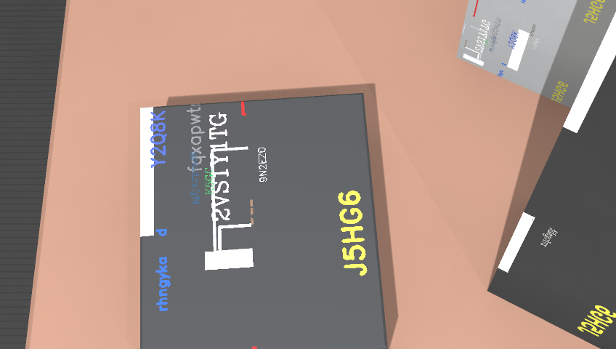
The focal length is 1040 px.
What distance is pixel (541, 73) from the camera at?
(A) 53.8 cm (B) 81.8 cm (C) 35.4 cm (D) 23.3 cm
C
Report the depth value at pixel (18, 217).
(A) 34.6 cm (B) 123.3 cm (C) 65.3 cm (D) 18.3 cm
B
I'd like to know the distance between pixel (18, 217) and pixel (566, 265).
(A) 18.7 cm (B) 33.1 cm (C) 103.3 cm (D) 58.4 cm
C
What's the as-the-crow-flies distance from pixel (541, 73) to pixel (324, 323)?
(A) 11.9 cm (B) 5.7 cm
A
For this image, determine the depth of pixel (324, 323).
(A) 51.3 cm (B) 30.6 cm (C) 18.2 cm (D) 10.9 cm
B
what depth is pixel (566, 265) at
(A) 13.6 cm (B) 61.3 cm (C) 28.8 cm
C
